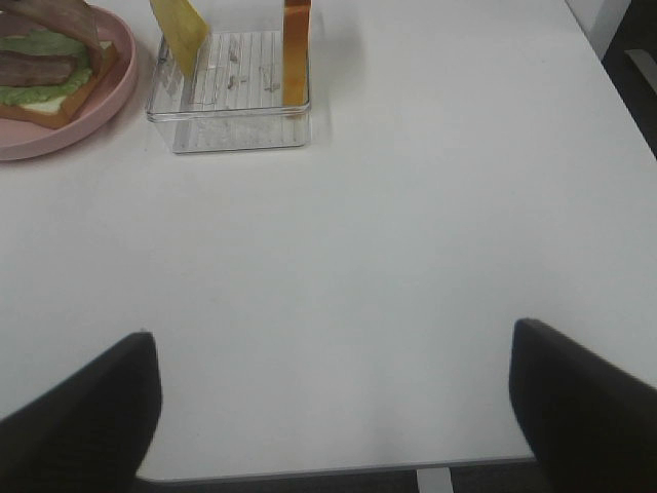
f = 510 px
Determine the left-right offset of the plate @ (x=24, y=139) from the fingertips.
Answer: The lateral shift required before the jaws line up with the plate @ (x=24, y=139) is 0.257 meters to the left.
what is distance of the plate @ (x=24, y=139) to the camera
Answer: In this image, the depth of the plate @ (x=24, y=139) is roughly 0.451 meters.
